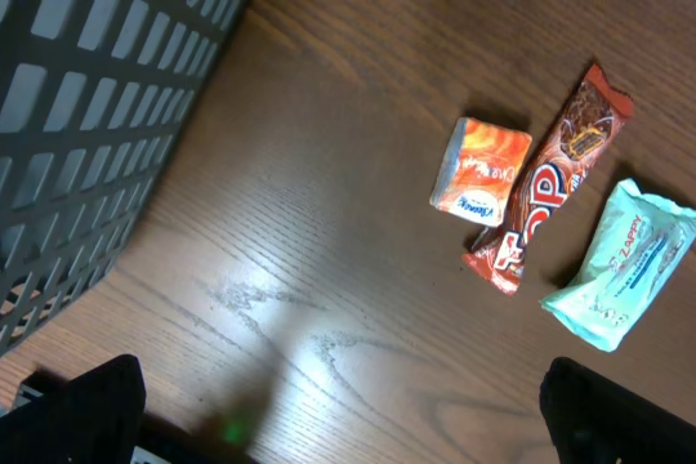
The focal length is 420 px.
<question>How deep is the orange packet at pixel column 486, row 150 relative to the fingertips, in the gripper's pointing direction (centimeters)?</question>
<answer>23.3 cm</answer>
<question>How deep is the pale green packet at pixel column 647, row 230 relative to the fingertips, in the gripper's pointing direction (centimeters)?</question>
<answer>20.7 cm</answer>
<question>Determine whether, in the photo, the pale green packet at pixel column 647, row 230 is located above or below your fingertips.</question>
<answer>above</answer>
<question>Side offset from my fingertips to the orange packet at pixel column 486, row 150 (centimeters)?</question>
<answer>10.9 cm to the right</answer>
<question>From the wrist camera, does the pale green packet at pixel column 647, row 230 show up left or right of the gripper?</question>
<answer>right</answer>
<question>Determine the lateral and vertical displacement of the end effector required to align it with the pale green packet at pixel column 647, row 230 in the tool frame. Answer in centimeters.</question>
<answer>22.9 cm to the right / 6.2 cm down</answer>
